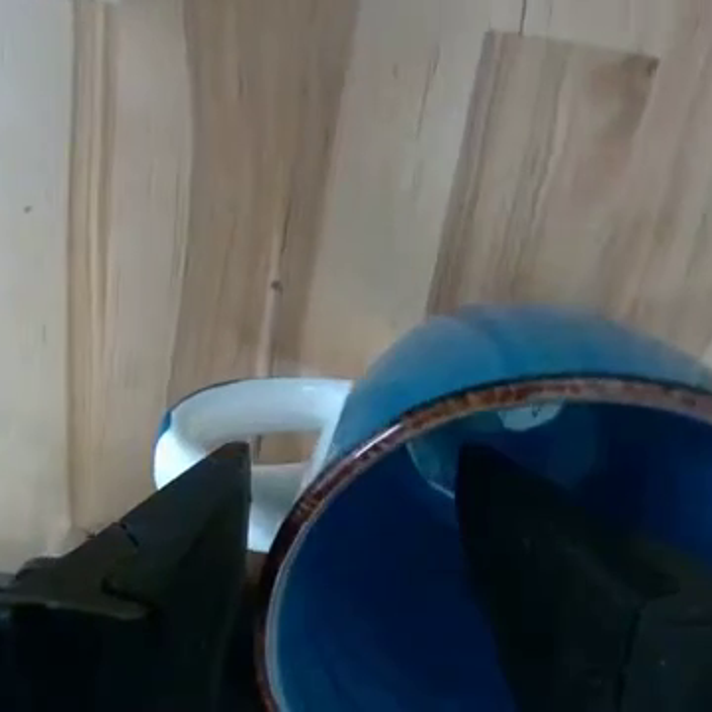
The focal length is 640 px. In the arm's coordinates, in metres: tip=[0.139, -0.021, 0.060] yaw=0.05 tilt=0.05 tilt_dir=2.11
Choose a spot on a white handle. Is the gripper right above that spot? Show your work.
White handle: at (246, 408)
Where the gripper would land: (347, 347)
Gap right in the picture ≈ -0.028 m
Gap up in the picture ≈ -0.012 m
Picture right, in the arm's axes = (cos(yaw), sin(yaw)) = (cos(0.05), sin(0.05)) = (0.999, 0.050)
Picture up, in the arm's axes = (-sin(yaw), cos(yaw)) = (-0.050, 0.999)
Move = gap right * picture right + gap up * picture up = -0.028 * (0.999, 0.050) + (-0.012) * (-0.050, 0.999) = (-0.027, -0.013) m
New position = tip + move = (0.139, -0.021) + (-0.027, -0.013) = (0.112, -0.034) m
Length of the move = sqrt((-0.027)^2 + (-0.013)^2) = 0.030 m
Lined up (within 0.02 m)? 0.030 >= 0.02, so no
